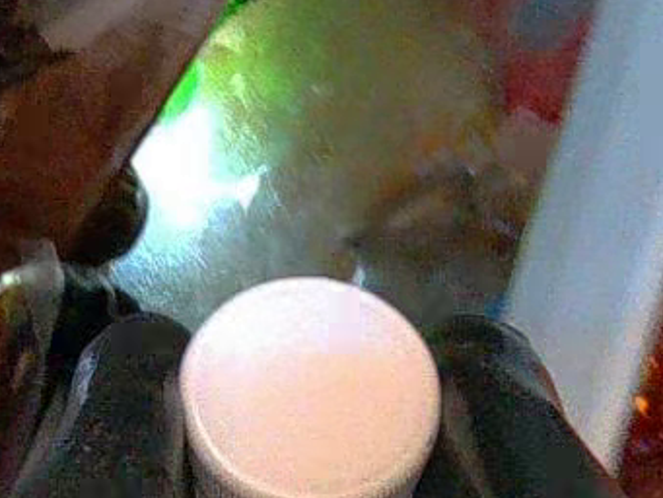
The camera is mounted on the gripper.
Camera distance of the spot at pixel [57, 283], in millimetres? 396 mm.
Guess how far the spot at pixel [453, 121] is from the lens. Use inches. 14.3 in.
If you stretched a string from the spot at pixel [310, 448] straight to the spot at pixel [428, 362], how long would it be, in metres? 0.016 m.
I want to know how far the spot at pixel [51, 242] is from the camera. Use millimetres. 397 mm.
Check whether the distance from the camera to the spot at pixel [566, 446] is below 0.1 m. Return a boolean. True
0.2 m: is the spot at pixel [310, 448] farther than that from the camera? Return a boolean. False
